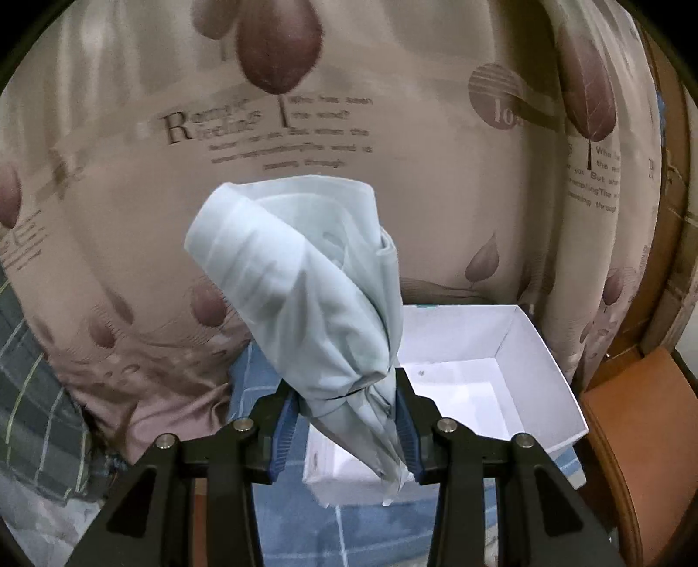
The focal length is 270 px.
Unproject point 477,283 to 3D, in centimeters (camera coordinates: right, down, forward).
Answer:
(20.7, -2.6, 38.3)

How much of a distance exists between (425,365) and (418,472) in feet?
1.104

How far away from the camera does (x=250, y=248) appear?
76 mm

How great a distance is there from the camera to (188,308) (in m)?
0.380

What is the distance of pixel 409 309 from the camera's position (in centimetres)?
34.8

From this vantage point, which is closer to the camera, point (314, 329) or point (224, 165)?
point (314, 329)

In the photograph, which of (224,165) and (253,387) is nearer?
(224,165)

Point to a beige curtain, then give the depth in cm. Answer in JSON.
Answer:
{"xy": [392, 130], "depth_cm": 22.3}

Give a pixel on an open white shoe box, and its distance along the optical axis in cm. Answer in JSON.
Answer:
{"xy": [493, 379], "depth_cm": 36.4}

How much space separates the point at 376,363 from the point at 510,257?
0.360 metres

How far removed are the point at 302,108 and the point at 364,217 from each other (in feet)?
0.636

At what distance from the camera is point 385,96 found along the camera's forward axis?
7.78 inches

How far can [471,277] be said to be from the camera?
0.371 m

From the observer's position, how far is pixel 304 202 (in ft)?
0.293

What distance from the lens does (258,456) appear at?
0.069 meters

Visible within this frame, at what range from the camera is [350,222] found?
0.297 ft

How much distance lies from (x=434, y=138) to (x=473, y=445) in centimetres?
27.2

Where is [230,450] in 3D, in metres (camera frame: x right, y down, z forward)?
(-0.035, 0.045, 0.067)

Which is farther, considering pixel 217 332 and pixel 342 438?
pixel 217 332
